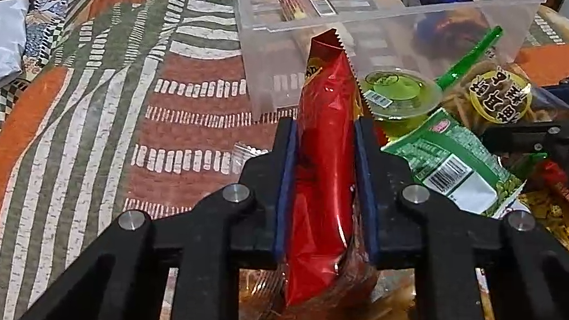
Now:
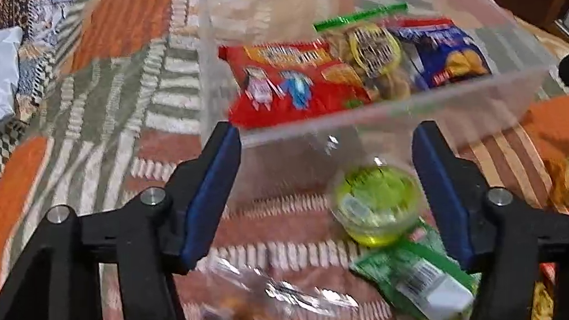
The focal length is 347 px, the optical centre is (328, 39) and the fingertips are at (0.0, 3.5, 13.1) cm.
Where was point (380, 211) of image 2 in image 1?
[400, 102]
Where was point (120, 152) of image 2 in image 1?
[143, 74]
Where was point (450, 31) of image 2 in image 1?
out of view
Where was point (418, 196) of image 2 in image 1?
[433, 93]
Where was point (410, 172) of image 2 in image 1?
[421, 78]
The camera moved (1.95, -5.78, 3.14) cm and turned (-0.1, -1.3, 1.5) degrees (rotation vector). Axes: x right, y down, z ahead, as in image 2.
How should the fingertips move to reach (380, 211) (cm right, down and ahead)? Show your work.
In image 1: (400, 102)
Lens distortion: too large to triangulate
Depth by eye ≈ 17.3 cm
Right of the camera ≈ 2.9 cm
Down from the camera ≈ 9.5 cm
From the fingertips = (right, down, depth) − fingertips = (2.9, 9.5, 17.3) − (0.0, 3.5, 13.1) = (2.9, 6.0, 4.2) cm
Between the fingers? no
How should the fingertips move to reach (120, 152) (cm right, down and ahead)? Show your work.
In image 1: (143, 74)
Lens distortion: too large to triangulate
Depth by eye ≈ 22.9 cm
Right of the camera ≈ -16.6 cm
Down from the camera ≈ 8.9 cm
From the fingertips = (right, down, depth) − fingertips = (-16.6, 8.9, 22.9) − (0.0, 3.5, 13.1) = (-16.6, 5.4, 9.8) cm
Between the fingers? no
